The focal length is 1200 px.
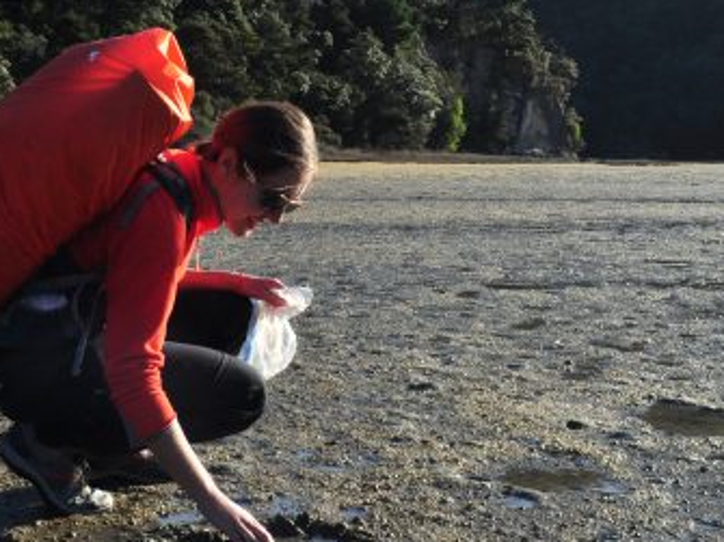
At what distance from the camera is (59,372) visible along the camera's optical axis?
2520 mm

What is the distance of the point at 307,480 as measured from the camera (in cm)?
314

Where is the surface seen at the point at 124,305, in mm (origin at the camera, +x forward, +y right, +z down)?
(2232, -448, 65)

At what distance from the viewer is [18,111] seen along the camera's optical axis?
225 centimetres

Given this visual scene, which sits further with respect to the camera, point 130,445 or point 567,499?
point 567,499

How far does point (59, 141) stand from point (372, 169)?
40.9 meters

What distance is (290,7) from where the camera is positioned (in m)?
69.1

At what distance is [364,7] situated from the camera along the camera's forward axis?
76.4 m

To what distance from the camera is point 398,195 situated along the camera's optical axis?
22185mm

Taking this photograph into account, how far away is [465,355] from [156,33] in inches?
117

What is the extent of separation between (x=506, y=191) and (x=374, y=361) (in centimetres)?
2101

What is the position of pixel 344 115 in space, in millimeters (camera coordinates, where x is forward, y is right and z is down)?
(64533, -953, -8409)

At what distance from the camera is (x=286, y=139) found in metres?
2.37

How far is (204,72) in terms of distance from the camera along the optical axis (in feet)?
177

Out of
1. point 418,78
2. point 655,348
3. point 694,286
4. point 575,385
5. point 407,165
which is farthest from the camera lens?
point 418,78

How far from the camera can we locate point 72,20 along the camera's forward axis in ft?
155

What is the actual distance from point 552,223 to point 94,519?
39.9 ft

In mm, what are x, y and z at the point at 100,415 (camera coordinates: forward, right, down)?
(2521, -555, 308)

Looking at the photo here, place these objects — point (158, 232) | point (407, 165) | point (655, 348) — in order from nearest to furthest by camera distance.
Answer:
point (158, 232), point (655, 348), point (407, 165)

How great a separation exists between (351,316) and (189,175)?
3.85m

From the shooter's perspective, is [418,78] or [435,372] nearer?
[435,372]

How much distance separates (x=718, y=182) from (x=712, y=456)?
1346 inches

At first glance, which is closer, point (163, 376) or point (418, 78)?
point (163, 376)
